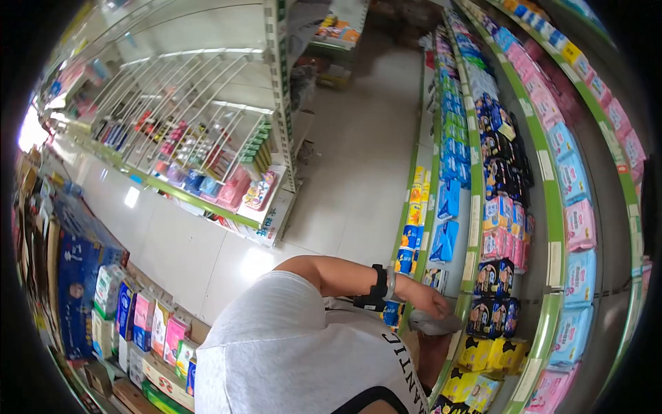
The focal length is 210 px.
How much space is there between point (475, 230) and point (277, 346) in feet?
2.452

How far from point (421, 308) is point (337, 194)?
1186 mm

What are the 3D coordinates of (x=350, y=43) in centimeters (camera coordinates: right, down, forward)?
(12.1, -136.1, 135.9)

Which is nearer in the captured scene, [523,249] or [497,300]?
[497,300]

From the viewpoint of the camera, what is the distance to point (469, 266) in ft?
1.960

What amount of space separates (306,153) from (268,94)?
799 mm

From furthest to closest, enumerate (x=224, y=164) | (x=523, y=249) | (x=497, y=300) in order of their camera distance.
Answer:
(x=224, y=164), (x=523, y=249), (x=497, y=300)

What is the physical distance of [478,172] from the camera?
28.00 inches

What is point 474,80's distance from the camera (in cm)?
83.5

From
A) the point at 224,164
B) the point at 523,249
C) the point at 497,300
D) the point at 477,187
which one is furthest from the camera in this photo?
the point at 224,164

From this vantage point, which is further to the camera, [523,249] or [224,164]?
[224,164]

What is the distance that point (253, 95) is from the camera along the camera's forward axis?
61.1 cm

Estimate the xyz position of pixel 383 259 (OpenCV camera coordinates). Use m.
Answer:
(0.326, 0.349, 1.378)

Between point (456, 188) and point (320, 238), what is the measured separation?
0.910 metres

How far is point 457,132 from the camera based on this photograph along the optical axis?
111.2cm

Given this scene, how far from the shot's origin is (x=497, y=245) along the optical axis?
51.9cm

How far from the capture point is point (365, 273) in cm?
38.8

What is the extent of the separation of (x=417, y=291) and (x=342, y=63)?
1990 mm

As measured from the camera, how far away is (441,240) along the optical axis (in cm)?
92.4

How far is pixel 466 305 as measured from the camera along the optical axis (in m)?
0.556

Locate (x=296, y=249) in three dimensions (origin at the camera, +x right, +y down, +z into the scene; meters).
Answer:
(-0.257, 0.276, 1.370)

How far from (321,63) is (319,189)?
1167 millimetres
